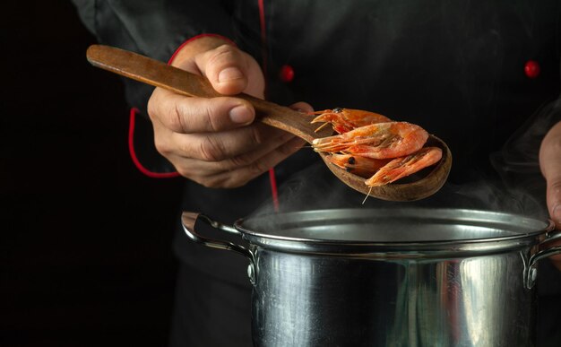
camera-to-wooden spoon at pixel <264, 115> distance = 83 centimetres
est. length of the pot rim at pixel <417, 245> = 21 centimetres
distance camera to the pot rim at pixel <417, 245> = 67 centimetres
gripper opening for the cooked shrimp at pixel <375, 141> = 3 centimetres
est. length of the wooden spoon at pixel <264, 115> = 30 centimetres
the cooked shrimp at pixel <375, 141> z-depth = 80 centimetres
